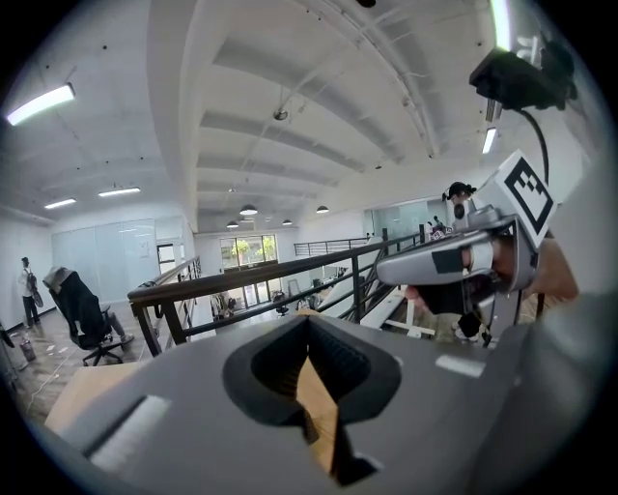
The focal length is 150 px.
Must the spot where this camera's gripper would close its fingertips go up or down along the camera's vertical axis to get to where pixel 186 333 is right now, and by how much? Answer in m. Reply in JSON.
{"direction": "down", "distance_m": 0.348}

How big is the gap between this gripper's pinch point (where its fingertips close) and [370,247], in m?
1.54

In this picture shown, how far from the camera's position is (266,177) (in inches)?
179.83

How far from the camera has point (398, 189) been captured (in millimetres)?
4290

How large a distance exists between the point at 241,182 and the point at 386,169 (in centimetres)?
504.9

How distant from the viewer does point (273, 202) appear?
623.8cm

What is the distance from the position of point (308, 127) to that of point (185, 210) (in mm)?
3307

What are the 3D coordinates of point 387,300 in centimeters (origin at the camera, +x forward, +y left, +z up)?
(187.1, -115.4, -76.8)

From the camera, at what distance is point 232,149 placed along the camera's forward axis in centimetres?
294.6

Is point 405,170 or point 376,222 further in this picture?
point 376,222

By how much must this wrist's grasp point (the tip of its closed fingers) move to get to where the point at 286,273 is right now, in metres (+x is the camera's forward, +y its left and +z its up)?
(0.748, 0.136, -0.104)

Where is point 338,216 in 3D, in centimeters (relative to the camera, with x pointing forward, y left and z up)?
(596.0, -129.8, 130.4)

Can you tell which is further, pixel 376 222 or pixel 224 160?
pixel 376 222

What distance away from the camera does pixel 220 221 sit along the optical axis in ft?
19.32

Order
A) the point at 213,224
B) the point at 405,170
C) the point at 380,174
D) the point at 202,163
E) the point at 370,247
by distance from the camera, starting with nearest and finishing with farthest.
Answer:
the point at 370,247 → the point at 202,163 → the point at 405,170 → the point at 380,174 → the point at 213,224

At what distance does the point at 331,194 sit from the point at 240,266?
16.932ft

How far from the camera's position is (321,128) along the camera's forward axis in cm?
270.1

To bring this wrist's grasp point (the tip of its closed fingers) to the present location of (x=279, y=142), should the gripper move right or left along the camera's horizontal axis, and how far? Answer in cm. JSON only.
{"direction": "left", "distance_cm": 64.4}

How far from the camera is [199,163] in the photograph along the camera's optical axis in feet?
9.65

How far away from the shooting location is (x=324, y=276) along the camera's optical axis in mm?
7119

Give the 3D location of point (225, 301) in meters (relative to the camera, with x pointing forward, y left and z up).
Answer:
(6.495, 4.126, -2.726)

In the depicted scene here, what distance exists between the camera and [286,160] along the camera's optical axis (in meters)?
3.88

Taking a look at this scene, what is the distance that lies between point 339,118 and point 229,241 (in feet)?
20.17

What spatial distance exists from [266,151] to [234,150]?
0.84m

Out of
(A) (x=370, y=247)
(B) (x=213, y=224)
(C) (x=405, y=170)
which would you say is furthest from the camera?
(B) (x=213, y=224)

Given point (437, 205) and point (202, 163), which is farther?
point (437, 205)

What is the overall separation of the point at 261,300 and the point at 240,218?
166.45 inches
